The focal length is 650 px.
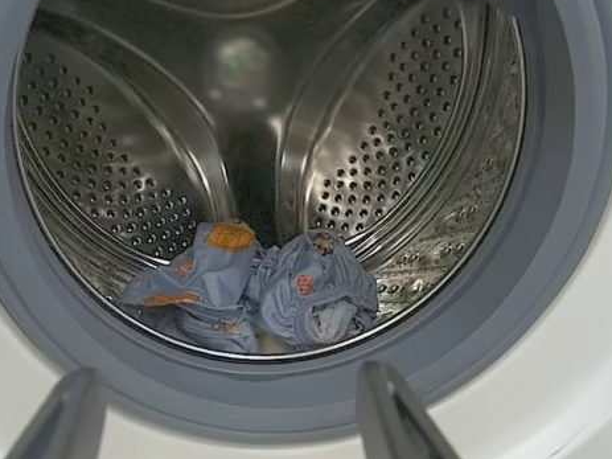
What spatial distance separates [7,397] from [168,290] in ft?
0.55

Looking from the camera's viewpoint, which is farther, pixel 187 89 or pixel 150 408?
pixel 187 89

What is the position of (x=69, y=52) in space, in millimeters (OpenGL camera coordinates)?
(-202, 151, -545)

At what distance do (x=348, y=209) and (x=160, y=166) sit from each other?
19.8cm

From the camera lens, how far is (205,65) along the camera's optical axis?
0.58 metres

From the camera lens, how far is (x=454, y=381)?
0.38 meters

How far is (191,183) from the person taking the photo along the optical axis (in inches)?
24.54

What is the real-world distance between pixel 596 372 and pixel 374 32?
357 millimetres

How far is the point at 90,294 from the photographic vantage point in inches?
14.53

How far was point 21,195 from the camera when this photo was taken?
0.31 m

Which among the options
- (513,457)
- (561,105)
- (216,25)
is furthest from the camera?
(216,25)

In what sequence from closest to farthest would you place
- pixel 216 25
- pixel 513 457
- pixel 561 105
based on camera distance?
pixel 561 105
pixel 513 457
pixel 216 25

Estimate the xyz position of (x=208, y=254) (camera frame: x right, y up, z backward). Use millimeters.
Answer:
(-77, -20, -502)

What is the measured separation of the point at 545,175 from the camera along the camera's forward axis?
351 millimetres

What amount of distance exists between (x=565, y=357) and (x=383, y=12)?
0.35 m

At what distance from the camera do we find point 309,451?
0.39m

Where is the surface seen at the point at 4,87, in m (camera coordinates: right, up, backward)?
(-0.128, 0.060, -0.268)

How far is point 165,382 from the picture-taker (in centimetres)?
35.7

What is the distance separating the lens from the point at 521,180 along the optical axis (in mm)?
372

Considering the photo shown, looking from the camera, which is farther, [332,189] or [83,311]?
[332,189]

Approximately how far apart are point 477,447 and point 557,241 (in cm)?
14.1

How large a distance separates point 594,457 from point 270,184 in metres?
0.37
